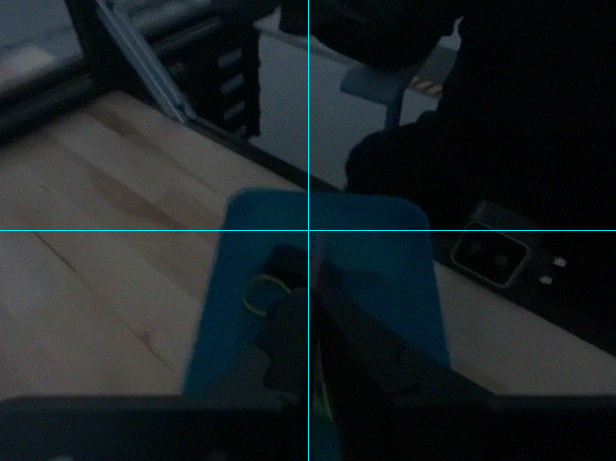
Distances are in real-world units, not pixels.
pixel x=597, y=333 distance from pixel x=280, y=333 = 30.1 centimetres
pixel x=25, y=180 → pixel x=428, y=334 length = 36.4 centimetres
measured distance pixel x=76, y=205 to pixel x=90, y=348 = 14.1 centimetres
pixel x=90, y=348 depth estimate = 26.7 centimetres
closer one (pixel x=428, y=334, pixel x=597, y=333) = pixel x=428, y=334
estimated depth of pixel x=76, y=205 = 35.0 centimetres
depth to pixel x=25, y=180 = 36.7 centimetres
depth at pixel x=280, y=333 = 7.8 centimetres
